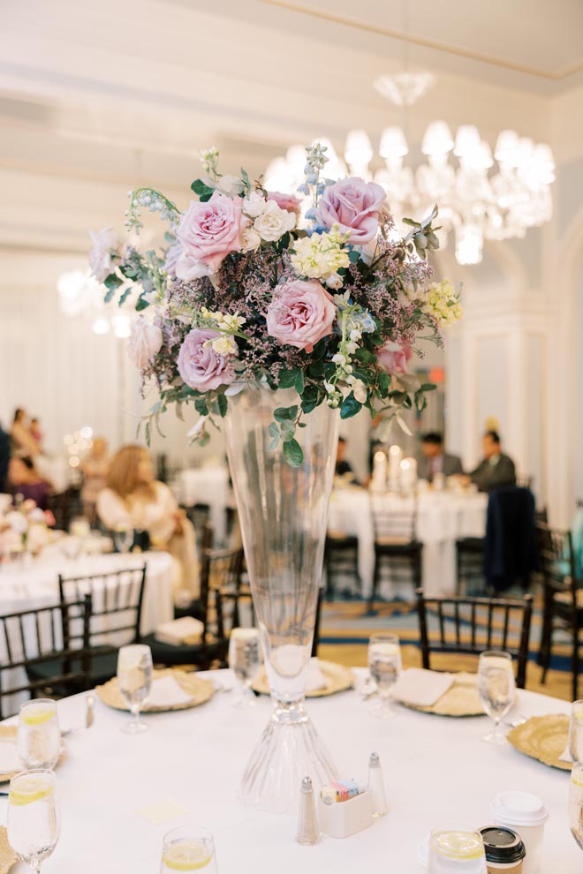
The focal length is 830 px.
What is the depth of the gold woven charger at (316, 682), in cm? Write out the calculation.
Endpoints: (255, 678), (354, 678)
Physical size ≈ 28.4 cm
Size in the image = 354 - 255 = 99 px
Distance from the camera = focal length · physical size / size in the image = 830 · 28.4 / 99 = 238.1 cm
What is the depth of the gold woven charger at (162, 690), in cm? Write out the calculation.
Endpoints: (98, 696), (215, 686)
Physical size ≈ 32.2 cm
Size in the image = √((215 - 98)² + (696 - 686)²) = 117 px
Distance from the camera = focal length · physical size / size in the image = 830 · 32.2 / 117 = 228.4 cm
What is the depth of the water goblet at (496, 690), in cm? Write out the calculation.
Endpoints: (496, 650), (496, 742)
Physical size ≈ 21.4 cm
Size in the image = 742 - 650 = 92 px
Distance from the camera = focal length · physical size / size in the image = 830 · 21.4 / 92 = 193.1 cm
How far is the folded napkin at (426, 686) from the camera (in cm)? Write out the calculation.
Endpoints: (392, 687), (450, 687)
Physical size ≈ 15.5 cm
Size in the image = 450 - 392 = 58 px
Distance from the camera = focal length · physical size / size in the image = 830 · 15.5 / 58 = 221.8 cm
